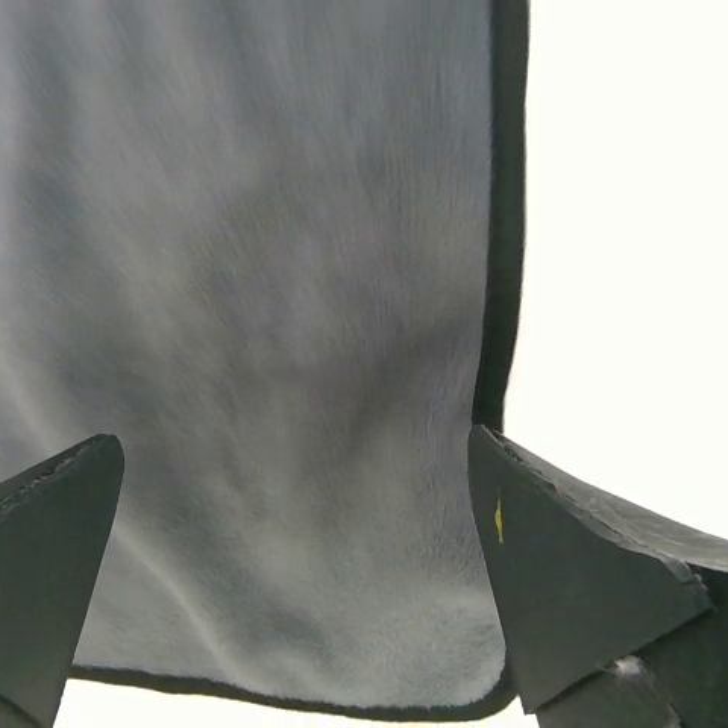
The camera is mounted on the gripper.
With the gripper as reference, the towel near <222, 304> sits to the left.
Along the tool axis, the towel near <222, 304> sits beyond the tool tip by 6 cm.
